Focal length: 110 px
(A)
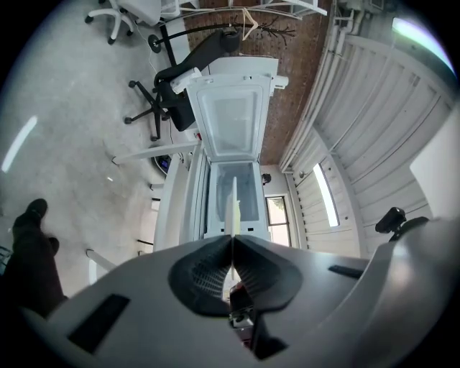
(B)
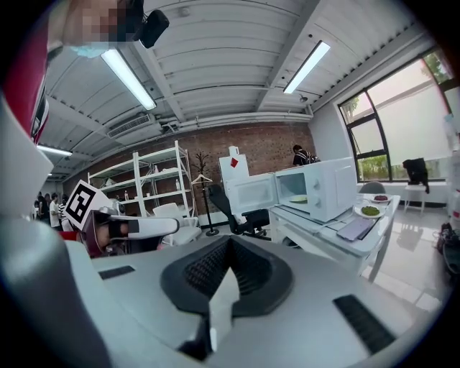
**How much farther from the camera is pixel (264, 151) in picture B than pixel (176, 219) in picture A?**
2.050 meters.

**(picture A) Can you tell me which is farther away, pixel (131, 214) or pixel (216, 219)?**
Pixel (131, 214).

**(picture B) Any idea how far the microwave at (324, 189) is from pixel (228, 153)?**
About 2.303 meters.

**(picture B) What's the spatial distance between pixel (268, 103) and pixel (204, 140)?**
About 1.856 meters.

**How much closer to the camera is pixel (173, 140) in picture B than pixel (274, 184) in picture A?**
0.779 meters.

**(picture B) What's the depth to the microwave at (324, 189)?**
About 0.318 meters.

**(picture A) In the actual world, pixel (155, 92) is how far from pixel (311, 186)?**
About 3.363 meters.

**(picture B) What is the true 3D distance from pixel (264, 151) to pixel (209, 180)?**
About 1.531 meters.

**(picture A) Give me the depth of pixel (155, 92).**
About 0.900 meters.

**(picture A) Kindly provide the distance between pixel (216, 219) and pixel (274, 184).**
About 3.104 meters.

